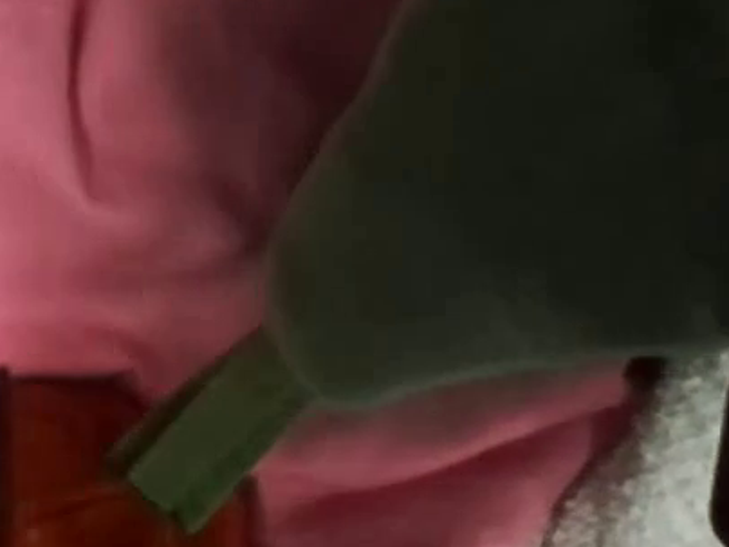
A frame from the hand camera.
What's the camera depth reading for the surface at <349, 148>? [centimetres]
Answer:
Around 18.0 cm
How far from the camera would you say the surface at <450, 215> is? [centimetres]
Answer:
Around 17.7 cm
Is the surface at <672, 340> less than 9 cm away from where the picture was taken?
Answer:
No
